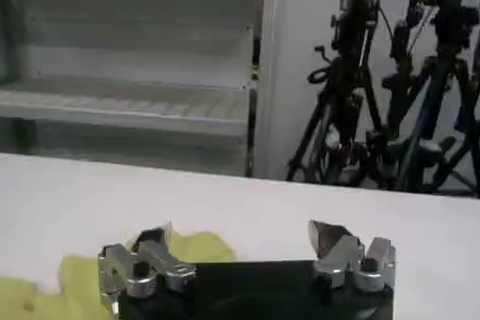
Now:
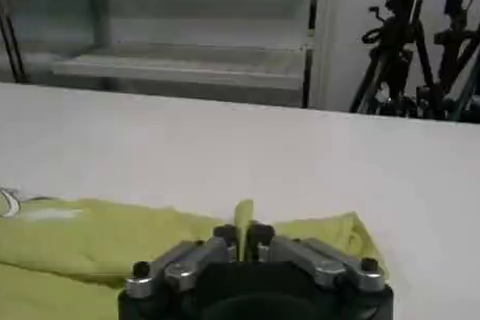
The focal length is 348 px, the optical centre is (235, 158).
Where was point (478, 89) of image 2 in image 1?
[424, 134]
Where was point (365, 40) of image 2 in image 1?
[311, 80]
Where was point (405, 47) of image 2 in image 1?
[354, 92]
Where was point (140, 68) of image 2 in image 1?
[58, 108]
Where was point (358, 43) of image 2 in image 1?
[304, 83]
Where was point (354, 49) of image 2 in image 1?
[300, 89]
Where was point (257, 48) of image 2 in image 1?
[197, 85]
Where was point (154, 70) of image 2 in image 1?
[75, 110]
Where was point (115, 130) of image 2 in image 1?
out of view
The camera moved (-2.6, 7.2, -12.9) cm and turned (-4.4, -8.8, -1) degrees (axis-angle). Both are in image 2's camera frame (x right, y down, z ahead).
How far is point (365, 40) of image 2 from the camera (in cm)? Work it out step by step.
Match in image 1: (311, 80)
Lens distortion: small
With the camera's turn undone = (311, 80) rotated by (4.4, 8.8, 1) degrees = (373, 49)
Disparity in y = 49 - 40 = 9 px, too small to triangulate
Estimated depth ~ 117.3 cm
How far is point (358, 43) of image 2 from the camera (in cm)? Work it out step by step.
Match in image 1: (304, 83)
Lens distortion: small
With the camera's turn undone = (304, 83) rotated by (4.4, 8.8, 1) degrees = (365, 52)
Disparity in y = 52 - 43 = 9 px, too small to triangulate
Estimated depth ~ 133.4 cm
